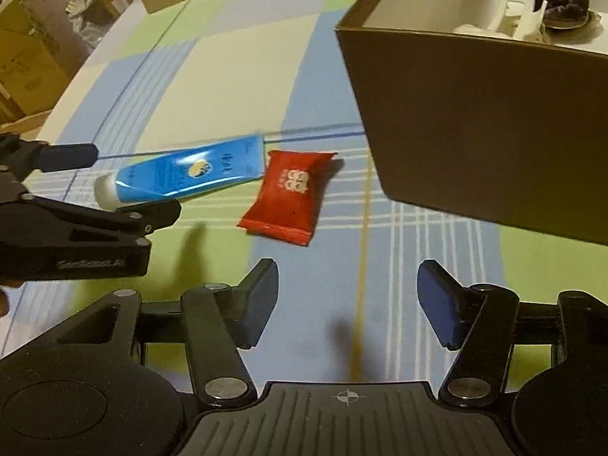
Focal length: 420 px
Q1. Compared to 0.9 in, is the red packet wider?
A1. yes

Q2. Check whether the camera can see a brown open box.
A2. yes

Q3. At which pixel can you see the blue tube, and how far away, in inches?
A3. (187, 174), 11.6 in

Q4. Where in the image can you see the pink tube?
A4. no pink tube in view

